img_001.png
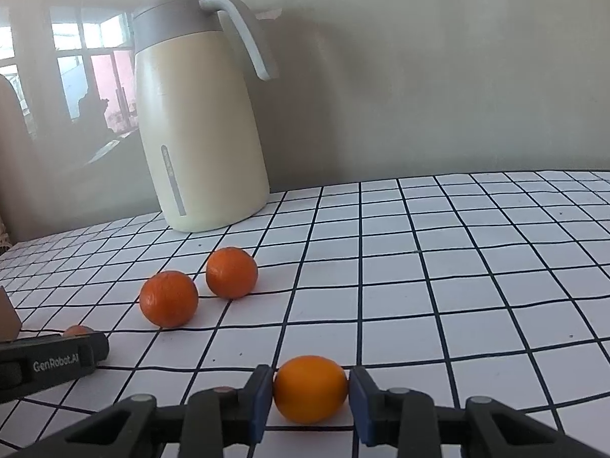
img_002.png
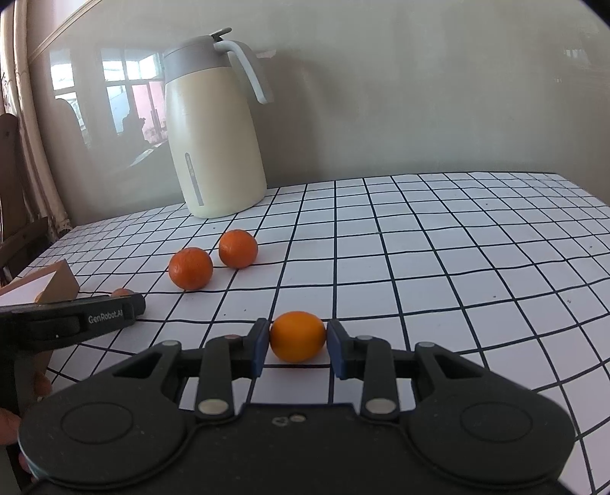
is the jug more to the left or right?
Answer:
left
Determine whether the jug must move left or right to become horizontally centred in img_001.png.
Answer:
right
